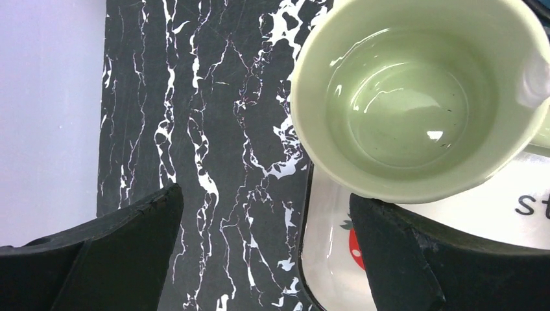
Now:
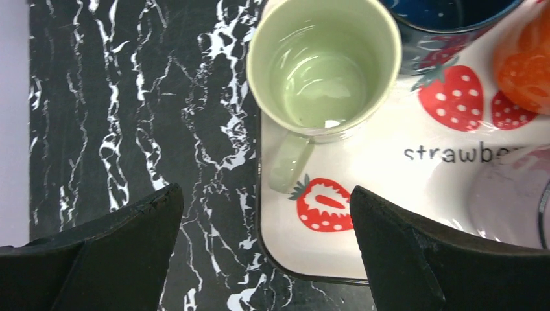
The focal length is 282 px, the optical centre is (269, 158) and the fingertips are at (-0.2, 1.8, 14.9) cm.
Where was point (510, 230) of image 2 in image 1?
out of view
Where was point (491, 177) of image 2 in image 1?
out of view
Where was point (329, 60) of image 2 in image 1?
[416, 69]
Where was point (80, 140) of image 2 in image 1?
[139, 122]
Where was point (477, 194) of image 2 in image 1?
out of view
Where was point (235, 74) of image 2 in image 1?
[295, 66]
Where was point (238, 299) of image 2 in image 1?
out of view
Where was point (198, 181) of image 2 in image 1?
[242, 185]
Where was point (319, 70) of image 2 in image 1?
[402, 81]
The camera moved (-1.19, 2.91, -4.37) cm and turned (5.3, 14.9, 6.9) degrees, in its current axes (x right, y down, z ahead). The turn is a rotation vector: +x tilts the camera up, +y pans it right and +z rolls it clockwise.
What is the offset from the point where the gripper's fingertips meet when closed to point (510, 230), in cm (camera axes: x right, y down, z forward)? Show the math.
Same point in image 1: out of view, so can't triangulate
Depth ~ 15.8 cm
Right of the camera ~ 13.7 cm
Down from the camera ~ 4.2 cm
From the fingertips = (right, down, depth) - fingertips = (13.7, 4.2, 15.8) - (-0.2, 1.8, 14.9) = (13.9, 2.4, 0.9) cm
Between the fingers? no
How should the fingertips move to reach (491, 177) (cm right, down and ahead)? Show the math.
Same point in image 1: out of view, so can't triangulate
Depth ~ 19.4 cm
Right of the camera ~ 15.5 cm
Down from the camera ~ 1.3 cm
From the fingertips = (right, down, depth) - fingertips = (15.5, 1.3, 19.4) - (-0.2, 1.8, 14.9) = (15.7, -0.5, 4.5) cm
Between the fingers? no
